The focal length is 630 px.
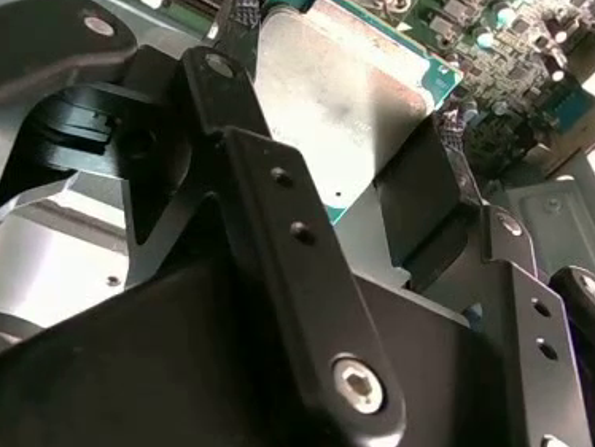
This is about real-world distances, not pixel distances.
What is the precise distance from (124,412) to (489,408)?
51mm

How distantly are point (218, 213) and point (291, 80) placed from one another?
0.199ft

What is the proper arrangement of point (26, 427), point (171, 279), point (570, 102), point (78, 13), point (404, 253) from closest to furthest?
point (26, 427) < point (171, 279) < point (78, 13) < point (404, 253) < point (570, 102)

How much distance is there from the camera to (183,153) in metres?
0.11

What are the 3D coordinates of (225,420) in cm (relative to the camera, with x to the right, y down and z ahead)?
(-0.8, 2.1, 6.7)

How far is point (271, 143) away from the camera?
0.10 metres

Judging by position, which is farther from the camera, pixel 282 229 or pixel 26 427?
pixel 282 229

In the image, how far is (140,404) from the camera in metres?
0.06

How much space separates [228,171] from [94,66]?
0.096ft

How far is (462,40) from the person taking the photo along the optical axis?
0.32 meters

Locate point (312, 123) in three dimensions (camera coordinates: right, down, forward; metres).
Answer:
(0.004, -0.024, 0.151)

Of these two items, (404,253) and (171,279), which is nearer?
(171,279)

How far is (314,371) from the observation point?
0.07 m

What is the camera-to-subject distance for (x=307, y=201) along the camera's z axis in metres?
0.09

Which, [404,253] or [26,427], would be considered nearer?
[26,427]

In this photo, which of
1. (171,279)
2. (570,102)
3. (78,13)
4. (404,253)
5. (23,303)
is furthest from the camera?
(23,303)

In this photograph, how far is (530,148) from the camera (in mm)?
337

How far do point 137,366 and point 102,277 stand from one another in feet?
1.21

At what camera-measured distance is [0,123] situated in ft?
0.28

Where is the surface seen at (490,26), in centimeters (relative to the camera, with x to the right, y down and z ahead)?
(9.5, -9.7, 31.2)

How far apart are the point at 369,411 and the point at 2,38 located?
71 mm

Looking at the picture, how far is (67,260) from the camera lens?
1.330ft

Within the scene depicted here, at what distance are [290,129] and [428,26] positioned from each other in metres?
0.18
